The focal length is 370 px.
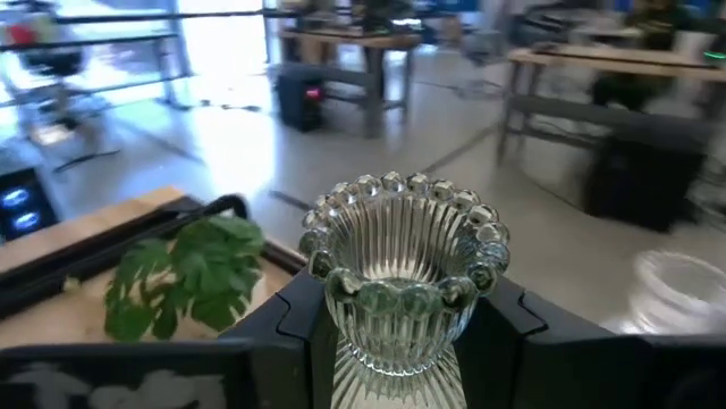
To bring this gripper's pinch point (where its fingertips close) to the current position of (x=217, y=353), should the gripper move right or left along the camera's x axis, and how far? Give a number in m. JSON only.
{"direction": "left", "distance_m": 0.024}

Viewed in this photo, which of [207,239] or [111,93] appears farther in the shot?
[111,93]

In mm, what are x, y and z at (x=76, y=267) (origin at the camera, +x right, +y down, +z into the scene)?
(-376, 87, 481)

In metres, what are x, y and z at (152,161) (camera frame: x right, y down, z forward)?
(-1.630, -0.312, 2.862)

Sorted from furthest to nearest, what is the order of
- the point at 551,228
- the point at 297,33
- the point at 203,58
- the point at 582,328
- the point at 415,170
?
the point at 203,58 → the point at 297,33 → the point at 415,170 → the point at 551,228 → the point at 582,328

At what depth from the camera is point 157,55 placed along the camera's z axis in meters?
4.336

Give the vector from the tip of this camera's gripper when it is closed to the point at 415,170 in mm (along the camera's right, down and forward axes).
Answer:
(401, -251, 2671)

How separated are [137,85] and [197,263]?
4.915 metres

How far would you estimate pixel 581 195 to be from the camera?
242.7 centimetres

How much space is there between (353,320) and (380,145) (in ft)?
10.408

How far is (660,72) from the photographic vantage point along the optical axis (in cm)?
205.7

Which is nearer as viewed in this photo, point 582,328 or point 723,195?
point 582,328

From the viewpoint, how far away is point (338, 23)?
346.8cm

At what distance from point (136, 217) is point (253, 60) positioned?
4.932m

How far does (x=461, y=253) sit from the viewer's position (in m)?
0.081

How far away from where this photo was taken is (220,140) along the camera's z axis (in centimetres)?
325.7

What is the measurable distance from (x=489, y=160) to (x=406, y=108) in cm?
109.6

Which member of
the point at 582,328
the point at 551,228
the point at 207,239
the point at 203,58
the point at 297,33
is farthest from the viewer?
the point at 203,58

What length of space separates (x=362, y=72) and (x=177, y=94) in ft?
8.043

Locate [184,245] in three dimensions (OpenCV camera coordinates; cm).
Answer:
(-17.4, 4.3, 36.1)

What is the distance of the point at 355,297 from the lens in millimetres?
68

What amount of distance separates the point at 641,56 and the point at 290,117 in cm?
271.3

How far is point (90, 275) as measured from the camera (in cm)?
48.5

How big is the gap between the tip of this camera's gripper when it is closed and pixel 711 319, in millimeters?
152

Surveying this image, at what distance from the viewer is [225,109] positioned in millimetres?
4056

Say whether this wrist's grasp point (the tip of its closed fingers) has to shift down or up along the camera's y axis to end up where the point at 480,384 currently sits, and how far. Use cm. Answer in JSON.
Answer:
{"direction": "down", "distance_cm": 2.1}

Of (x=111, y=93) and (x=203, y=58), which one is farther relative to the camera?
(x=203, y=58)
